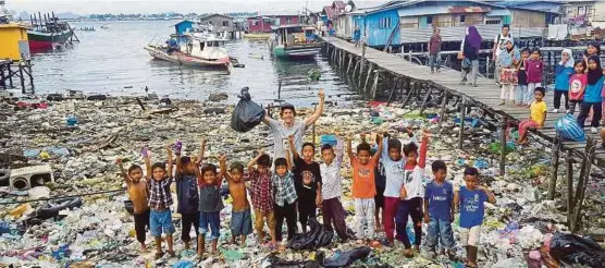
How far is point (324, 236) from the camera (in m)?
5.80
